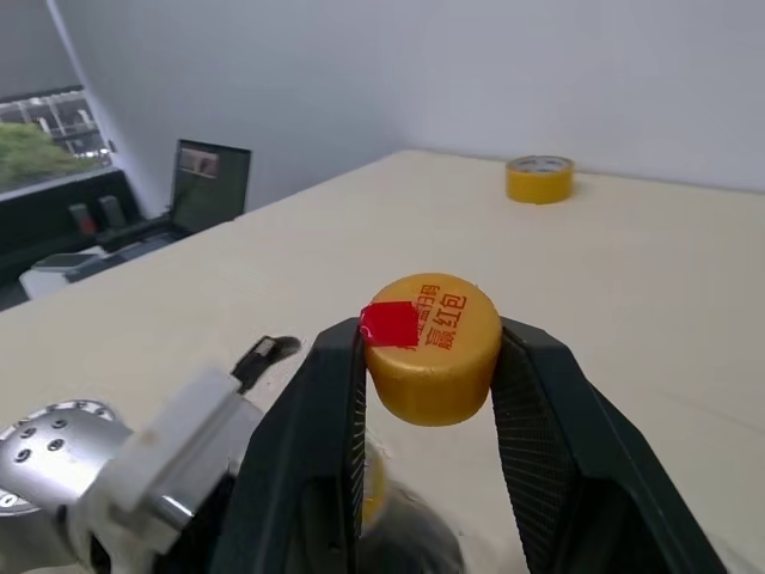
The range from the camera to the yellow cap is ninety-one millimetres.
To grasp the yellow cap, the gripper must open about twenty-five millimetres.
